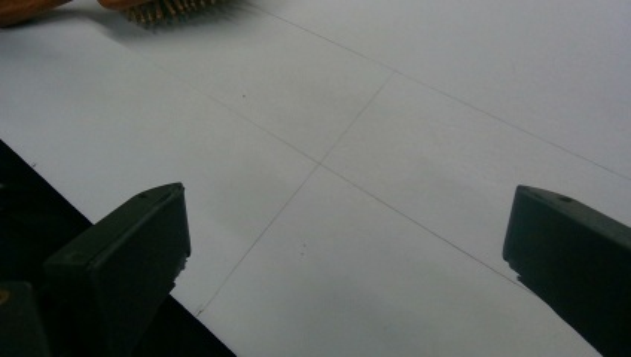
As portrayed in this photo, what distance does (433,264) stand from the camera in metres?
0.170

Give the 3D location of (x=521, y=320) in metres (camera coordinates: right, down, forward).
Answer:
(0.100, 0.069, 0.156)

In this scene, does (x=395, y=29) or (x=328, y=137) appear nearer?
(x=328, y=137)

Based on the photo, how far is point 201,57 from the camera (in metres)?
0.248

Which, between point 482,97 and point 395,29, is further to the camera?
point 395,29

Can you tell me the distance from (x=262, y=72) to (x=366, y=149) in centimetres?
9.9

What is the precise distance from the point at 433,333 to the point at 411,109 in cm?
13.6

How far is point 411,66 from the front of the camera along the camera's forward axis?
0.233 meters

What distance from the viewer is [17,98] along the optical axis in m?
0.238

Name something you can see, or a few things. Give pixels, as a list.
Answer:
- thin fringe (174, 8)

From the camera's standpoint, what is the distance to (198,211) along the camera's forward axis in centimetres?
19.1

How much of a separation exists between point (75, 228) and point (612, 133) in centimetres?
33.3

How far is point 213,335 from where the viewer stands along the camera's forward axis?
0.161 metres

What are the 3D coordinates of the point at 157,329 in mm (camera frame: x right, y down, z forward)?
(-80, 77, 163)

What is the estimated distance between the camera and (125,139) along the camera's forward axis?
0.712 ft

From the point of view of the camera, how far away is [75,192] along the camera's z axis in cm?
20.1

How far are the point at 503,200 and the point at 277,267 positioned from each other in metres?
0.133

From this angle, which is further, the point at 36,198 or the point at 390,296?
the point at 36,198
